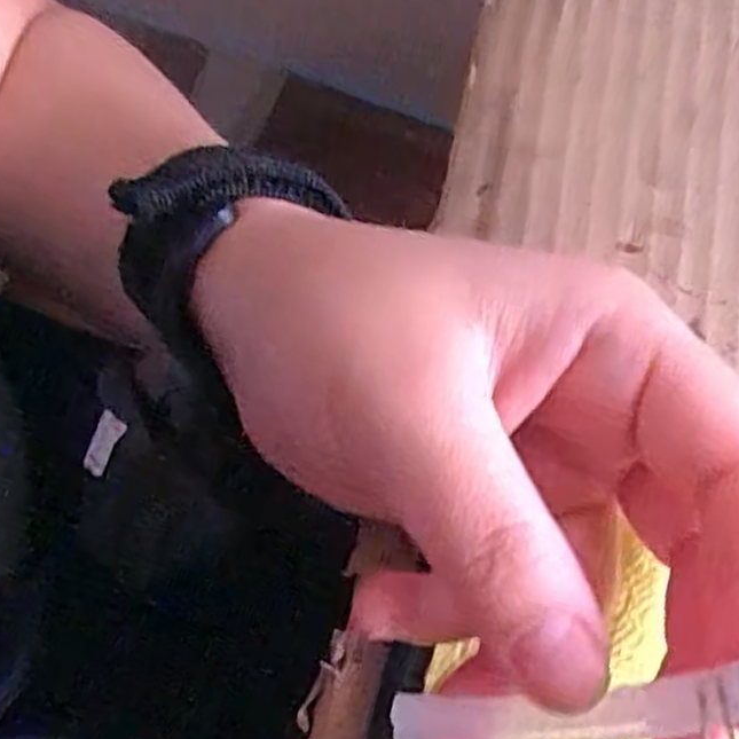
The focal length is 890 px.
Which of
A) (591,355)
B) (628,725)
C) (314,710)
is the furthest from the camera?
(314,710)

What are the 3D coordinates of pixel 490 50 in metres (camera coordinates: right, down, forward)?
(0.035, -0.091, 0.261)

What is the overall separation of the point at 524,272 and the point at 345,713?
10.0cm

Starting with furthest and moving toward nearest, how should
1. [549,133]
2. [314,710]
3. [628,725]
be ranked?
[549,133]
[314,710]
[628,725]

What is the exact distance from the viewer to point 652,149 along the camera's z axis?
0.24 meters

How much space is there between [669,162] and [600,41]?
0.04 meters

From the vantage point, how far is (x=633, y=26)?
25.3cm

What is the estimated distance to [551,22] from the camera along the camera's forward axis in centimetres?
25.8

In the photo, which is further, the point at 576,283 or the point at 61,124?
the point at 61,124

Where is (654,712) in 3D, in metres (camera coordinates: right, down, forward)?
(0.040, 0.049, 0.124)

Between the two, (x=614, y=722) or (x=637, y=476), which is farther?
(x=637, y=476)

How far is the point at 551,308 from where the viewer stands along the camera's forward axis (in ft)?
0.49

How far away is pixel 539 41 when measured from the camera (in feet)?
0.84

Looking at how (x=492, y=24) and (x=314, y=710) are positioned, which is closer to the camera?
(x=314, y=710)

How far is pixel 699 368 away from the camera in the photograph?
0.14m

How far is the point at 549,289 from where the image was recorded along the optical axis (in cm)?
15.1

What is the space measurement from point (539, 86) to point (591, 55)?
0.054 feet

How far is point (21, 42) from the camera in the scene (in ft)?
0.89

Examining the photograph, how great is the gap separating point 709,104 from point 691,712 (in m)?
0.18

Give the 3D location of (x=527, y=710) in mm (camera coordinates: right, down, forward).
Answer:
(24, 52, 132)

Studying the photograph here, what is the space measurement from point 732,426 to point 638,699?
4.4cm

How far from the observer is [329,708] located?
186mm
